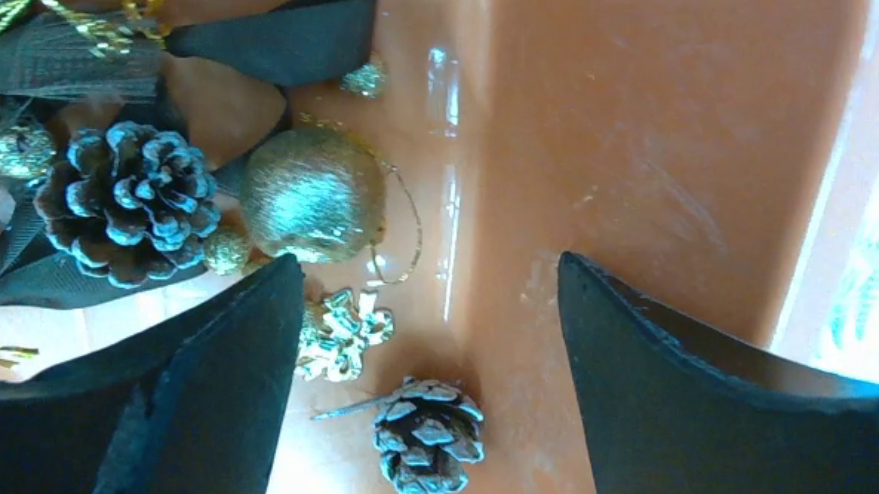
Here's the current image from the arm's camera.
If you stuck a marker halfway between the gold glitter ball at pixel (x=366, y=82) and the brown pinecone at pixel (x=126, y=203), which side of the marker would the brown pinecone be on, left or right?
left
Camera's view: is leftward or rightward the way to push the gold glitter ball so it ends up touching the brown pinecone?
leftward
A curtain is raised over the photo from its bottom edge. Which of the gold glitter ball or the brown pinecone gets covered first?
the brown pinecone
